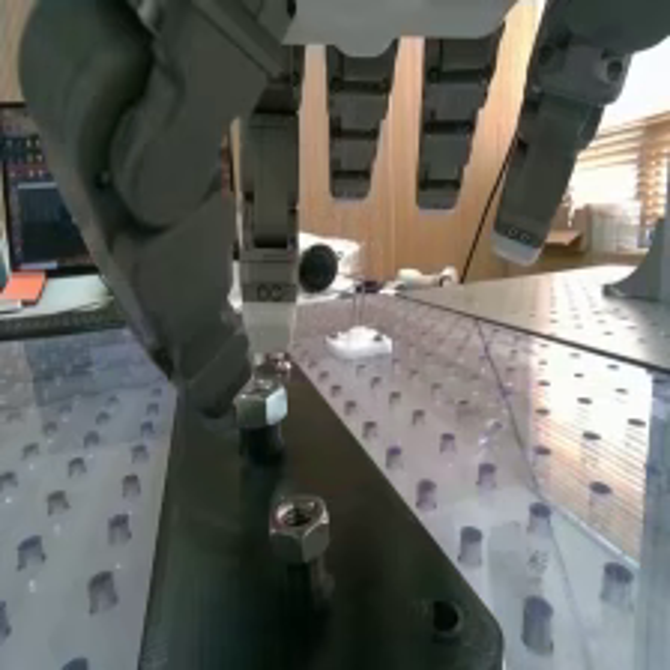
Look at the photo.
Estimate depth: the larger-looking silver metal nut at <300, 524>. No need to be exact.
around 4 in
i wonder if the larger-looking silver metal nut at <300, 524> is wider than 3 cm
no
